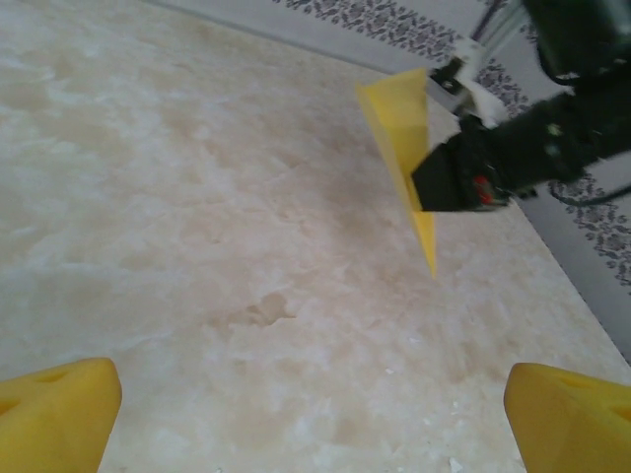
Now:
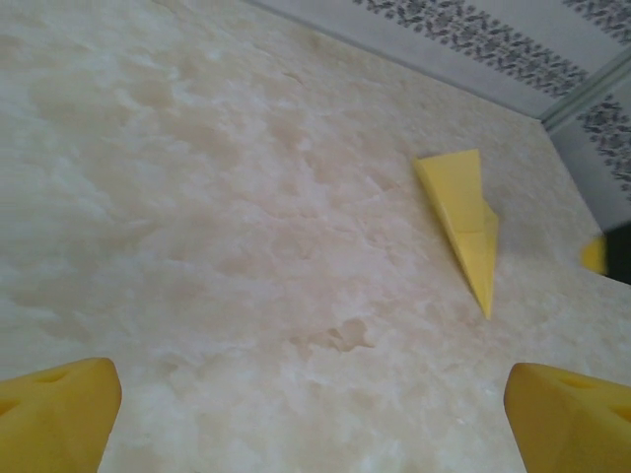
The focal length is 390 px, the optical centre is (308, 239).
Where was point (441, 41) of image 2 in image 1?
[332, 21]
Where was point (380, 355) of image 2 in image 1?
[303, 323]
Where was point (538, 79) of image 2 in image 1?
[429, 49]
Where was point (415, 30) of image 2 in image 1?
[305, 11]
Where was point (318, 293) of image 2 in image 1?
[233, 274]
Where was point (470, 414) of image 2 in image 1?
[398, 363]
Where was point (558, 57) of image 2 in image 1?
[443, 27]
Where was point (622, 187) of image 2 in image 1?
hidden
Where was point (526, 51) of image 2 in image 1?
[413, 24]
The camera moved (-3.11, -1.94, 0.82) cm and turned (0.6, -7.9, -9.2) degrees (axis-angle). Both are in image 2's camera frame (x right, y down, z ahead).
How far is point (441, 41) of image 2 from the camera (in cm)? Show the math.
In image 1: (332, 21)
Lens distortion: small
With the camera's turn undone = (332, 21) rotated by (-0.6, 7.9, 9.2) degrees = (421, 32)
Parallax in x = 421 - 441 = -20 px
Pixels from centre = 421 - 308 = 113 px
Depth = (focal length * move right - pixels from centre * move ahead) / parallax = (390 * (-3.11) - 113 * 0.82) / (-20) = (-1212.9 - 92.66) / (-20) = -1305.56 / (-20) = 65.3 cm
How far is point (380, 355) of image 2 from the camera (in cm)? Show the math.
In image 1: (303, 323)
Lens distortion: small
With the camera's turn undone = (303, 323) rotated by (-0.6, 7.9, 9.2) degrees = (343, 330)
Parallax in x = 343 - 380 = -37 px
Pixels from centre = 343 - 308 = 35 px
Depth = (focal length * move right - pixels from centre * move ahead) / parallax = (390 * (-3.11) - 35 * 0.82) / (-37) = (-1212.9 - 28.7) / (-37) = -1241.6 / (-37) = 33.6 cm
